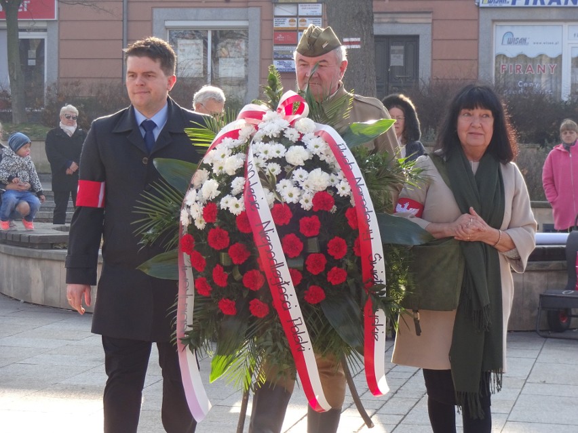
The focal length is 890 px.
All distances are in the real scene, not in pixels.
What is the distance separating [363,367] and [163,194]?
3.46 ft

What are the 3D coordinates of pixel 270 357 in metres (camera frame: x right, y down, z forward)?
(-0.06, 0.49, 3.06)

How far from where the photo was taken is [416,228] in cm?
327

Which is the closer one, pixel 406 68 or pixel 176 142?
pixel 176 142

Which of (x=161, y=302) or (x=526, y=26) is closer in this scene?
(x=161, y=302)

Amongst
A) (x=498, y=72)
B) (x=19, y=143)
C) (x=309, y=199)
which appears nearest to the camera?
(x=309, y=199)

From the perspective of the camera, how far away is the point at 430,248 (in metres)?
3.64

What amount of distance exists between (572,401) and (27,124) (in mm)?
16580

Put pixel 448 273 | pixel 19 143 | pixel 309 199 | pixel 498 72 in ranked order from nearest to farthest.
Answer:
1. pixel 309 199
2. pixel 448 273
3. pixel 19 143
4. pixel 498 72

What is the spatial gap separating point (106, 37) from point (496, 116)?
20682mm

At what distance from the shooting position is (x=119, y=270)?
3965 mm

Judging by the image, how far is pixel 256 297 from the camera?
10.1 ft

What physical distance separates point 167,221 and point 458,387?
140cm

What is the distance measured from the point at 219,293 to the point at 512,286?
1410 millimetres

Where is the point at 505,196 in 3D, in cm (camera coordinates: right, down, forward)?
(92, -8, 377)

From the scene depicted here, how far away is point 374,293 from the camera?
3.07 meters

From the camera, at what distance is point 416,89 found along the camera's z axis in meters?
17.6

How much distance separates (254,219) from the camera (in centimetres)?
298

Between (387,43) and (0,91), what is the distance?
387 inches

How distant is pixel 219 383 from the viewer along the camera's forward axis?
589 centimetres

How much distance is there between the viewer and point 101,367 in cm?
627

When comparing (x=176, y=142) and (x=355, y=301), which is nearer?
(x=355, y=301)

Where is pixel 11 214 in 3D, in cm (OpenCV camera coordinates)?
(-327, -2, 1046)
